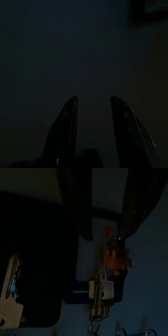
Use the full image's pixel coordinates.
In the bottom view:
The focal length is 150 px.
<question>which one closer to camera, point x=70, y=180 or point x=130, y=229?</question>
<answer>Point x=70, y=180, it seems.</answer>
<question>Estimate the distance from the camera to point x=126, y=234.</question>
<answer>Somewhere near 9.8 centimetres.</answer>
<question>Does point x=89, y=238 sit beyond the 20 centimetres mark from the camera?</question>
<answer>No.</answer>
